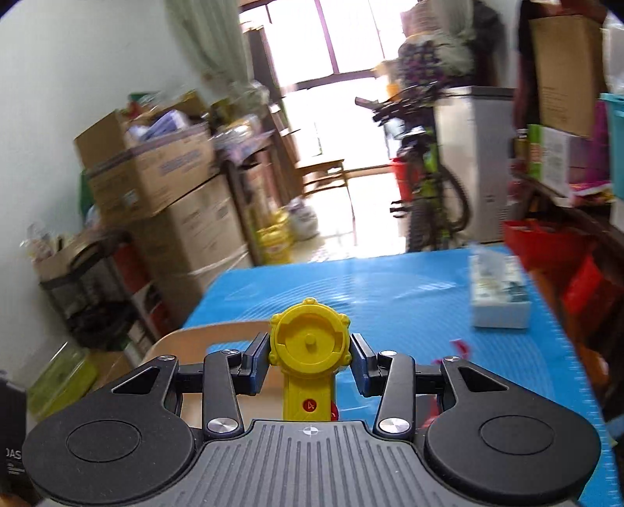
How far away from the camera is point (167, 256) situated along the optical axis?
97.7 cm

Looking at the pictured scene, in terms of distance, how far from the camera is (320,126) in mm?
2855

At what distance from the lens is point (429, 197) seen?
90.9 cm

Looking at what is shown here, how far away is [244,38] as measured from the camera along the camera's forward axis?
141.6 cm

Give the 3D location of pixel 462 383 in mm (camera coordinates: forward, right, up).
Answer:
(71, 43, -31)

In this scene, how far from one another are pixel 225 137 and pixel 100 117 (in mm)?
854

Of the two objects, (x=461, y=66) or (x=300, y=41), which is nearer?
(x=461, y=66)

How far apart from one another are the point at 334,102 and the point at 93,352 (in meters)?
3.017

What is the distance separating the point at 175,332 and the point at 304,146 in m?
2.970

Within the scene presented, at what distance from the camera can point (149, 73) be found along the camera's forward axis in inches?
55.28

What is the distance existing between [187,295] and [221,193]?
453mm

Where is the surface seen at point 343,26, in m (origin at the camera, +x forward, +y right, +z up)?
(2.187, 0.321, 2.582)

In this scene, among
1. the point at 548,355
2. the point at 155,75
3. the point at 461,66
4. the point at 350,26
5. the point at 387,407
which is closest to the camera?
the point at 387,407

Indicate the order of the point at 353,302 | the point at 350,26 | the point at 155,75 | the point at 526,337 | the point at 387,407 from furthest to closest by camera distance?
the point at 350,26, the point at 155,75, the point at 353,302, the point at 526,337, the point at 387,407

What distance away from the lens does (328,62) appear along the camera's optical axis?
243.1 centimetres

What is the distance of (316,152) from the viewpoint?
298.4 cm

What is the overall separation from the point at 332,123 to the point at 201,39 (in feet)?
5.784

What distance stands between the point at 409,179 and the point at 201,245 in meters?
1.271

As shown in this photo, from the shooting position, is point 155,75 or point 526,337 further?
point 155,75

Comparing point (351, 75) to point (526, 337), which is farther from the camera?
point (351, 75)

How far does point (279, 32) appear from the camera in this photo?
2.228 metres

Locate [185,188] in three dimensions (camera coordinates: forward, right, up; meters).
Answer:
(0.955, -0.457, 0.316)

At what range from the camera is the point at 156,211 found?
0.814m
